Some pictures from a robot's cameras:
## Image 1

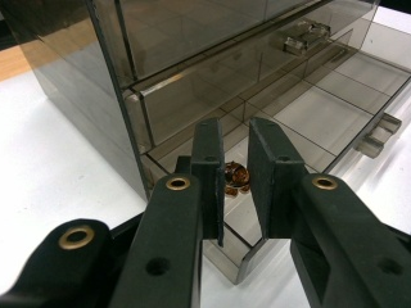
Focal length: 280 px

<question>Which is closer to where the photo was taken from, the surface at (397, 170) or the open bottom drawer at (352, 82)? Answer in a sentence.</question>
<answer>Measured from the camera, the closer of the surface at (397, 170) and the open bottom drawer at (352, 82) is the surface at (397, 170).</answer>
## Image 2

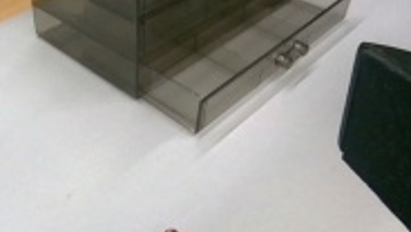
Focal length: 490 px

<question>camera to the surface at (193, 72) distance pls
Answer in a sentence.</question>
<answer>Relative to the camera, the surface at (193, 72) sits at a depth of 41.1 centimetres.</answer>
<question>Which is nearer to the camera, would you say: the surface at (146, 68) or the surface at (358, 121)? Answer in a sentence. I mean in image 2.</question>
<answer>Of the two, the surface at (146, 68) and the surface at (358, 121), the one nearest the camera is the surface at (358, 121).</answer>
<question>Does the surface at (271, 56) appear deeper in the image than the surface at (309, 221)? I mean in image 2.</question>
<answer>yes</answer>
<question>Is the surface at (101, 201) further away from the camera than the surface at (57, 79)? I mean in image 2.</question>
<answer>no</answer>
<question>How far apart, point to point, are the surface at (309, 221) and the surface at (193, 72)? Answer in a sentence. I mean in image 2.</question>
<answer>The distance of the surface at (309, 221) from the surface at (193, 72) is about 15.9 centimetres.</answer>
